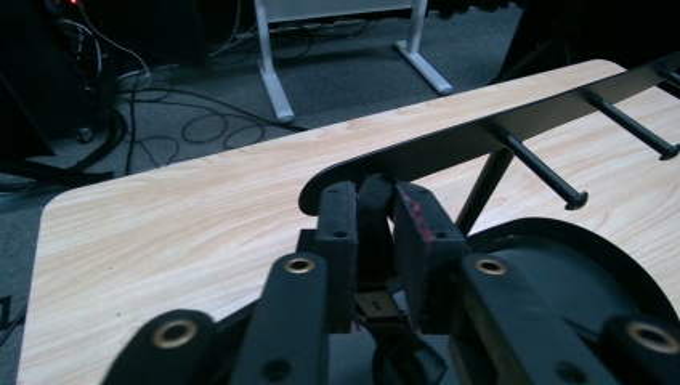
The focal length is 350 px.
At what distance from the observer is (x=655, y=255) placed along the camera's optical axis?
0.325m

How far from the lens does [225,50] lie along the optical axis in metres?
1.753

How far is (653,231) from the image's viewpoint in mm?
343

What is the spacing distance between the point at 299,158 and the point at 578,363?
0.361 m

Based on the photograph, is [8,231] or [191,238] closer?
[191,238]

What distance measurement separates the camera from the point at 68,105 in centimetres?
120.1

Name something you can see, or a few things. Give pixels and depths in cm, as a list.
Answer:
- black strap (372, 210): 9.5 cm

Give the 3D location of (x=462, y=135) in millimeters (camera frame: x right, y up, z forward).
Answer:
(47, 22, 133)

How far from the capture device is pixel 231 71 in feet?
5.354

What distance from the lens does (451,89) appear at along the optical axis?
1572mm

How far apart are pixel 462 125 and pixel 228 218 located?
26.4 cm

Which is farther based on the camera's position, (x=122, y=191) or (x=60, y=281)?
(x=122, y=191)

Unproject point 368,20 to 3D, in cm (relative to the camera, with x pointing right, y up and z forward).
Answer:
(15.5, 97.1, 194.7)

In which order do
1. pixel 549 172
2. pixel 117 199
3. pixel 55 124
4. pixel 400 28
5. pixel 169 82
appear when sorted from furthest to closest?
pixel 400 28
pixel 169 82
pixel 55 124
pixel 117 199
pixel 549 172

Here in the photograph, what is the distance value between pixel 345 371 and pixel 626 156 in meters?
0.413

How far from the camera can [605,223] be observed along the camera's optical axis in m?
0.347

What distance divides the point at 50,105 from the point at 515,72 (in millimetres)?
1721

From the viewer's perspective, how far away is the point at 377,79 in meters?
1.625
